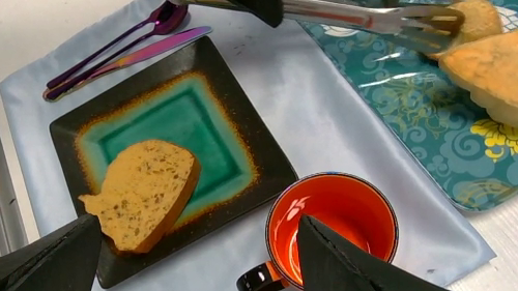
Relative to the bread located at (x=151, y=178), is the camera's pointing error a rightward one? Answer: Yes
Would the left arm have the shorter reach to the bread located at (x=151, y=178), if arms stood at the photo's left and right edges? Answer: Yes
